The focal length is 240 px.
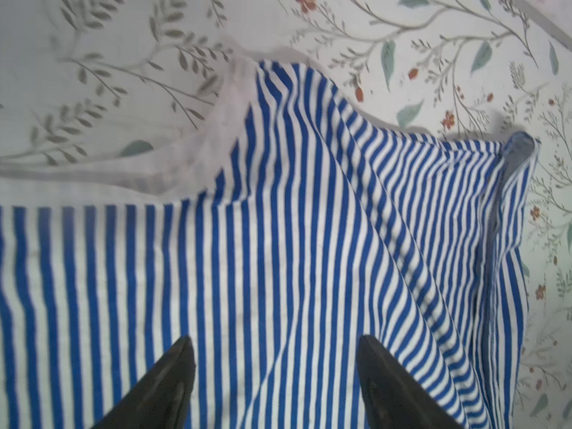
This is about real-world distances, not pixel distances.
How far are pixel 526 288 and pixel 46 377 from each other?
39.4 centimetres

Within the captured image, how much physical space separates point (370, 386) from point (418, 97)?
7.50 inches

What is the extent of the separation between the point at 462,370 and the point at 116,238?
0.293 m

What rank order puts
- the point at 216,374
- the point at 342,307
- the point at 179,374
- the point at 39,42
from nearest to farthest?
the point at 179,374, the point at 39,42, the point at 216,374, the point at 342,307

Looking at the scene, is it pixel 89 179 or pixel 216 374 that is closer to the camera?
pixel 89 179

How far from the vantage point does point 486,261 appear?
225mm

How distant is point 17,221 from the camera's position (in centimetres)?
11.5

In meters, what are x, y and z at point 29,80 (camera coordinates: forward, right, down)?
(0.112, -0.125, -0.061)

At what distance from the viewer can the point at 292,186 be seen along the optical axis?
160 millimetres

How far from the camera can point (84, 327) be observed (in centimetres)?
12.7

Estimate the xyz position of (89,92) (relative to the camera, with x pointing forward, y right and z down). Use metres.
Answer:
(0.120, -0.101, -0.059)

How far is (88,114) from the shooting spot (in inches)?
4.76

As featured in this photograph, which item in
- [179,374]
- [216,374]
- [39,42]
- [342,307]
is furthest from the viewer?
[342,307]

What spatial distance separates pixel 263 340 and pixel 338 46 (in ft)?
0.636

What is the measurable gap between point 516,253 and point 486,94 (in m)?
0.145

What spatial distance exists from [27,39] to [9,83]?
22mm

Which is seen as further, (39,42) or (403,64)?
(403,64)

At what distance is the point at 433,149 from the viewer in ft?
0.647

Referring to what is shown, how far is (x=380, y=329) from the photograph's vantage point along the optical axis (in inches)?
7.63

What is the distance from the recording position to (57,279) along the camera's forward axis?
0.399 ft

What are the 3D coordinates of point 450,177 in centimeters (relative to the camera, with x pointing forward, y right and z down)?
(20.6, 13.9, -2.9)

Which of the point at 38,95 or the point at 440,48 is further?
the point at 440,48

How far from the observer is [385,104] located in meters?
0.180
